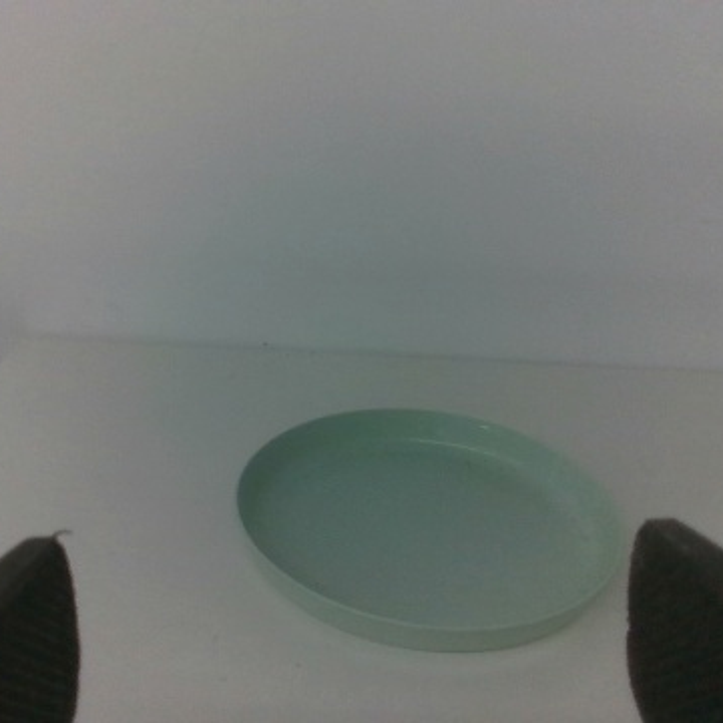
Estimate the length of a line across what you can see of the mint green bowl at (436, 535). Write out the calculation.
Physical size ≈ 18.8 cm
Opposite edges: (248, 530), (621, 530)
Apparent size = 621 − 248 = 373 px
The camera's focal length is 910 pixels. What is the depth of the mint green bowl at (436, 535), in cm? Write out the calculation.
Distance from the camera = focal length × physical size / apparent size = 910 × 18.8 / 373 = 45.9 cm
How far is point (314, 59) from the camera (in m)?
0.572
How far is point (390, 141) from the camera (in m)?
0.594
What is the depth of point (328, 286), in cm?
63.9
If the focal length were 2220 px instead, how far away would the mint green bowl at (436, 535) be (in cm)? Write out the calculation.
Distance from the camera = focal length × physical size / apparent size = 2220 × 18.8 / 373 = 111.9 cm
